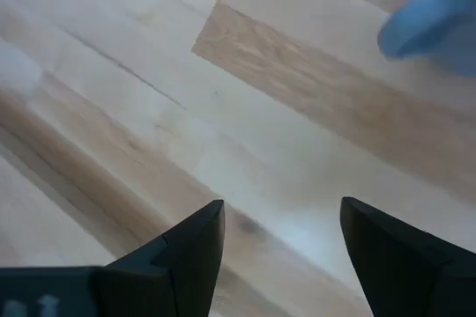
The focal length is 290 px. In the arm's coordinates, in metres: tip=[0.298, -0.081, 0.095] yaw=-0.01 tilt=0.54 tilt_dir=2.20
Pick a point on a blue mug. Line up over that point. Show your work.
Blue mug: pixel (474, 33)
Spot straight below the gripper: (318, 197)
Offset right in the image ≈ 0.103 m
Offset up in the image ≈ 0.106 m
Image right, in the arm's axes = (cos(yaw), sin(yaw)) = (cos(-0.01), sin(-0.01)) = (1.000, -0.010)
Image up, in the arm's axes = (-sin(yaw), cos(yaw)) = (0.010, 1.000)
Move = offset right · image right + offset up · image up = 0.103 · (1.000, -0.010) + 0.106 · (0.010, 1.000) = (0.104, 0.105) m
New position = tip + move = (0.298, -0.081) + (0.104, 0.105) = (0.402, 0.024) m
Distance to move = √(0.104² + 0.105²) = 0.148 m
Lined up already (within 0.02 m)? 0.148 ≥ 0.02, so no
